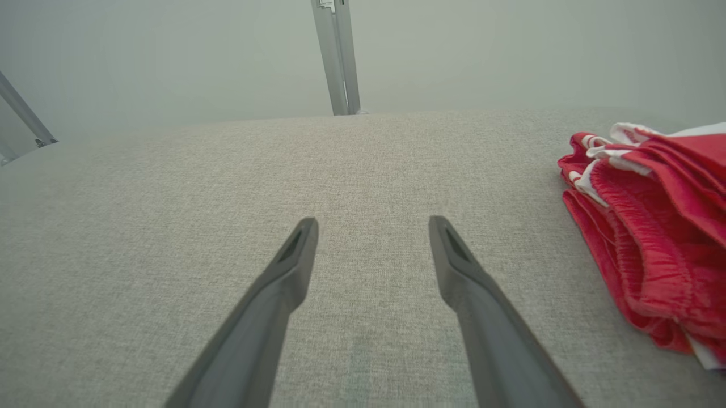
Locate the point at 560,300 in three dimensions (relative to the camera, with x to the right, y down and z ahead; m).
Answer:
(0.110, 0.054, 0.153)

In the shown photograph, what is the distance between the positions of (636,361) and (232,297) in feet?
0.719

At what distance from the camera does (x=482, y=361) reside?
0.211 feet

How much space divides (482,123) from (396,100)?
367 mm

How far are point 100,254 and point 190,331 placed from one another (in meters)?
0.128

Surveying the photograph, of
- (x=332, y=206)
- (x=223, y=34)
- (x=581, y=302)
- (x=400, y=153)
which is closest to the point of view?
(x=581, y=302)

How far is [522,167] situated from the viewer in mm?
237

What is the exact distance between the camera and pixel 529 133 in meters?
0.275

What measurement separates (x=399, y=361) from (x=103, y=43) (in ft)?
2.887

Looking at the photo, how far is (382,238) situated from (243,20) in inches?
23.16

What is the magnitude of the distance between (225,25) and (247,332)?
682mm

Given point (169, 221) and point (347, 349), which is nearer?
point (347, 349)

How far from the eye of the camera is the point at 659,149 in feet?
0.442

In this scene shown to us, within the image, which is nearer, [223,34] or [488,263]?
[488,263]

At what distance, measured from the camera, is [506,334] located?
0.210 feet

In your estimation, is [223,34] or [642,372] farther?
[223,34]

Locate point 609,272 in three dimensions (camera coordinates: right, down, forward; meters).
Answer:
(0.144, 0.040, 0.159)

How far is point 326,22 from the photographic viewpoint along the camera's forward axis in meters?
0.542

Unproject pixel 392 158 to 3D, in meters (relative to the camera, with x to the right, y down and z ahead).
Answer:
(0.029, -0.041, 0.260)

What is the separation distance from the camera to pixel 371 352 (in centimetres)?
14.6

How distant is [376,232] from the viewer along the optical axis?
0.198 metres

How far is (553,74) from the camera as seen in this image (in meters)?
0.540

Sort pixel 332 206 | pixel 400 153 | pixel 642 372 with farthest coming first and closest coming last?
pixel 400 153
pixel 332 206
pixel 642 372
